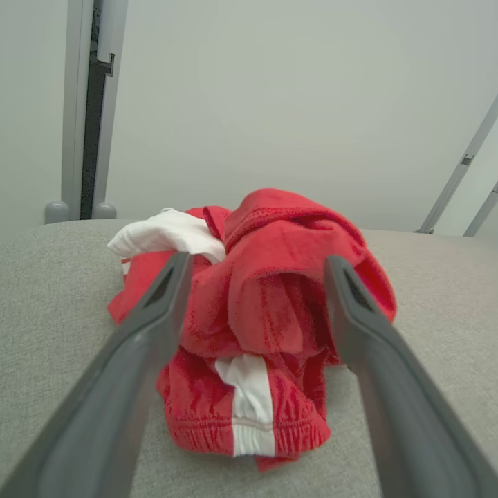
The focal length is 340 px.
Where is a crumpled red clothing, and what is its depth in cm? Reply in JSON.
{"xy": [270, 305], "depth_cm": 13.4}
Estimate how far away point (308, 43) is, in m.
0.632
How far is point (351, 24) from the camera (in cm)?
64.4
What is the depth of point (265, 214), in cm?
13.5
